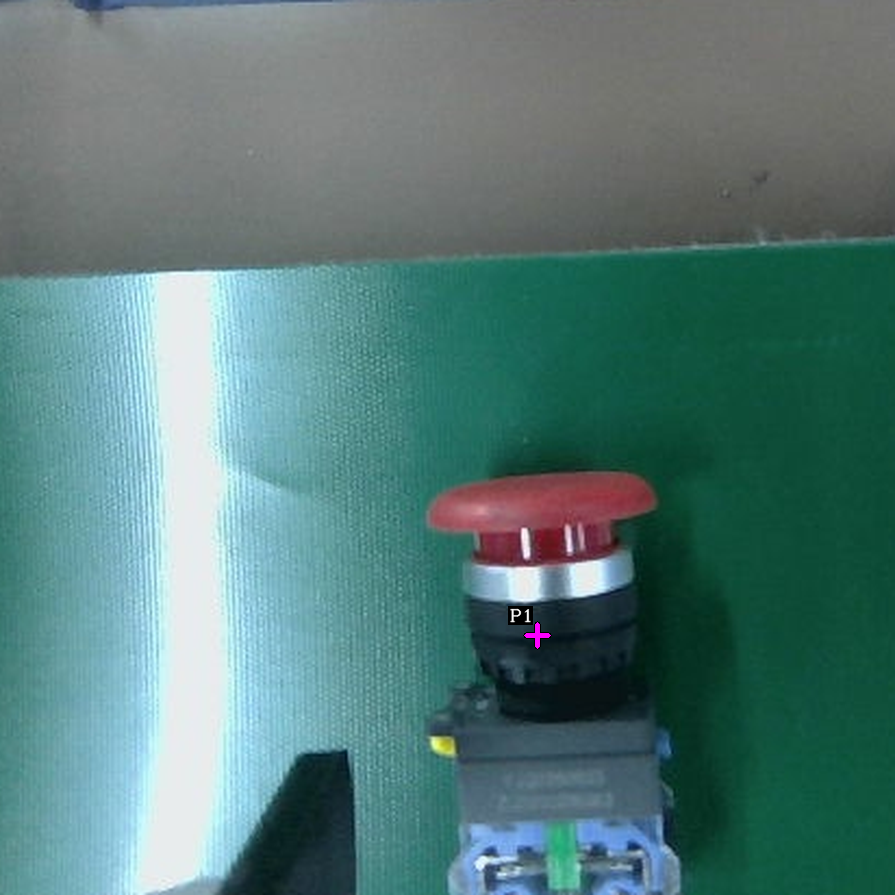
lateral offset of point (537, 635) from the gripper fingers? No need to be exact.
The off-center distance of point (537, 635) from the gripper centerline is 2 centimetres left.

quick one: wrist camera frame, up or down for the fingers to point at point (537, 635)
Seen from the hand camera, aiming at point (537, 635) calls for a shift up.

